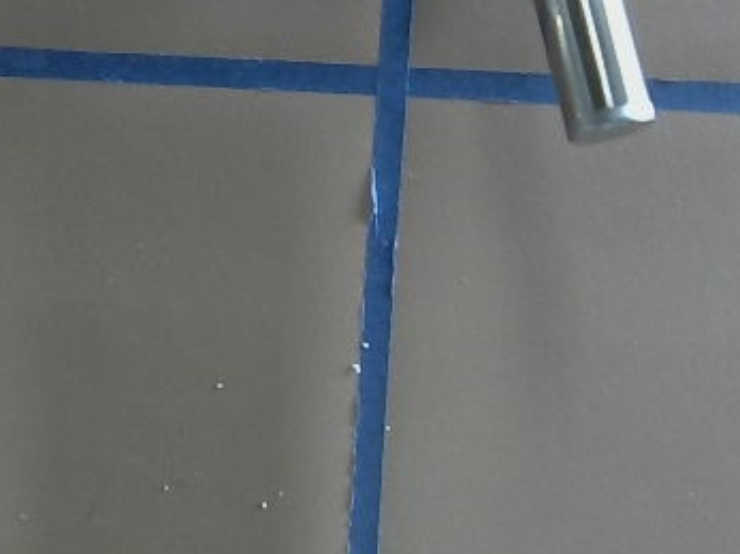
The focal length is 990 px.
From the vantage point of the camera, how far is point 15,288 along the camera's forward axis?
0.336m

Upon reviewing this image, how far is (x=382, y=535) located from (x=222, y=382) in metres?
0.074

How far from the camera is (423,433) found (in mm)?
331

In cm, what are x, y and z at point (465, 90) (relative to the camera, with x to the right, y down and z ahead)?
(3.1, -6.1, 32.0)

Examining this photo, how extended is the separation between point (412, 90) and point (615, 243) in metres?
0.083

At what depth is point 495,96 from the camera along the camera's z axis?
31.9 cm

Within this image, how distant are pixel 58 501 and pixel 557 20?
0.237 metres

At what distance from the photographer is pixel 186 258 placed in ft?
1.085

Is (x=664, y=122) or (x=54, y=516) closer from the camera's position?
(x=664, y=122)

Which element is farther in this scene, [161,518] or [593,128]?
[161,518]

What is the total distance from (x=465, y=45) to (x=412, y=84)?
0.021 metres

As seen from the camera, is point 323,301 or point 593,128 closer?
point 593,128

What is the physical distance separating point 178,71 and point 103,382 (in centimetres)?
10.8

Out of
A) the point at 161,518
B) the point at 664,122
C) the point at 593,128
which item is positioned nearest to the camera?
the point at 593,128

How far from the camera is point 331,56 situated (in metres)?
0.321

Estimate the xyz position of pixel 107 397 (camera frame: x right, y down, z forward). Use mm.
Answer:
(-89, 41, 337)

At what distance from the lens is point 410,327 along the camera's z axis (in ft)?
1.076

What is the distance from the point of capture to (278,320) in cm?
33.1

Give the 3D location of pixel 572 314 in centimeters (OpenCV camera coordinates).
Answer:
(6.7, 1.2, 32.4)

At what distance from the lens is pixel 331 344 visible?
330mm

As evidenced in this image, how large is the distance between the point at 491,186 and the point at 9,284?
0.542 ft

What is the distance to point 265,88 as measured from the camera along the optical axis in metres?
0.324

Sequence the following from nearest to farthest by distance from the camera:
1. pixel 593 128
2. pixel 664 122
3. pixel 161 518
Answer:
1. pixel 593 128
2. pixel 664 122
3. pixel 161 518
